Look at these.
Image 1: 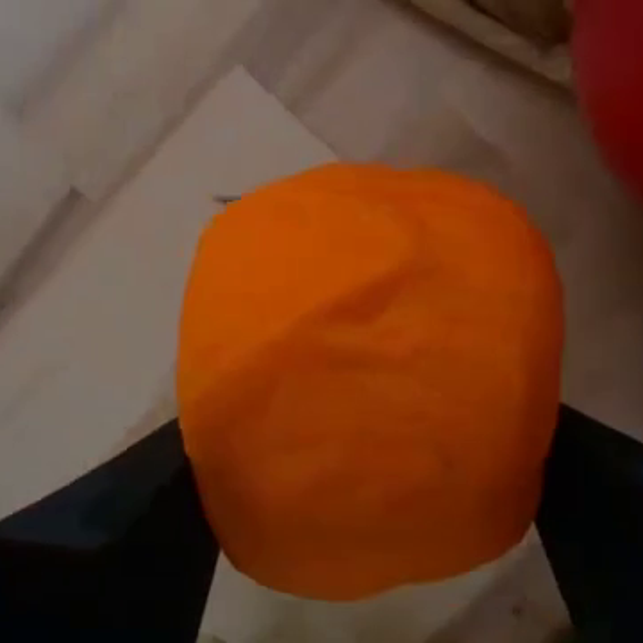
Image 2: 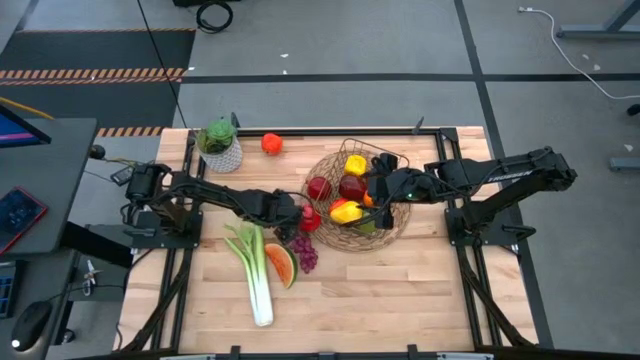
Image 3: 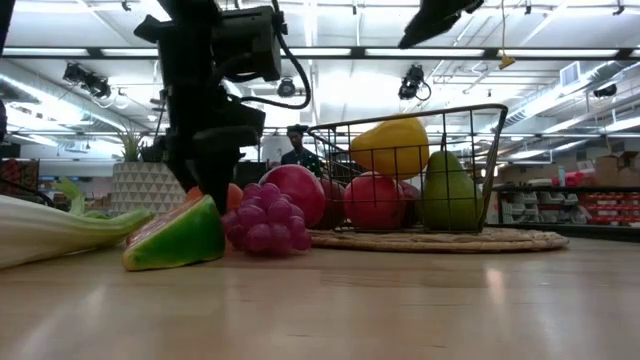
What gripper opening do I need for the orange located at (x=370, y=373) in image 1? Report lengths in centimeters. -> Roughly 5.4 centimetres
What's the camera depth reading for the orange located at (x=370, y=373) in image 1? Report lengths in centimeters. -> Roughly 7.7 centimetres
